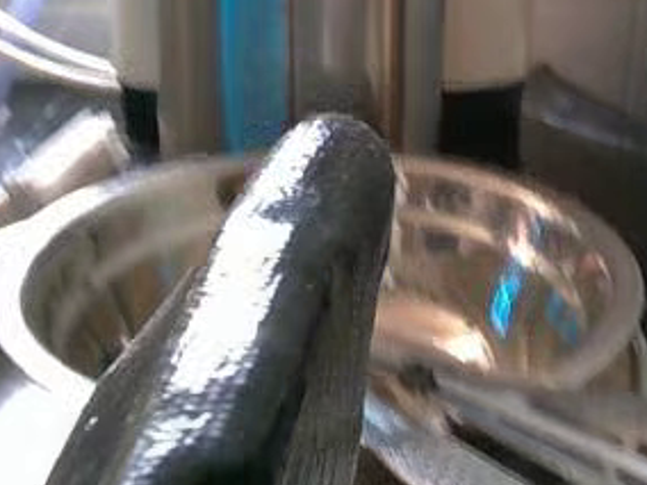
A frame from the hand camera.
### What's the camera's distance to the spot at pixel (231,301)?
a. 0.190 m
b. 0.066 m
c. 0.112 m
b. 0.066 m

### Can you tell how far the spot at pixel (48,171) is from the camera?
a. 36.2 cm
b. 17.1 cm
a. 36.2 cm

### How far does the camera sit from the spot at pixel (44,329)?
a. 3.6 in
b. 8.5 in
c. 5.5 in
b. 8.5 in

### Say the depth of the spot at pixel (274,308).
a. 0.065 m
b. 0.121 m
a. 0.065 m

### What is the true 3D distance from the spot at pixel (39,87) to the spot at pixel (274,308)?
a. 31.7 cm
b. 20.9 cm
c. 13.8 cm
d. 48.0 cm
d. 48.0 cm

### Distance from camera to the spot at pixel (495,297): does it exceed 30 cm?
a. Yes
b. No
b. No

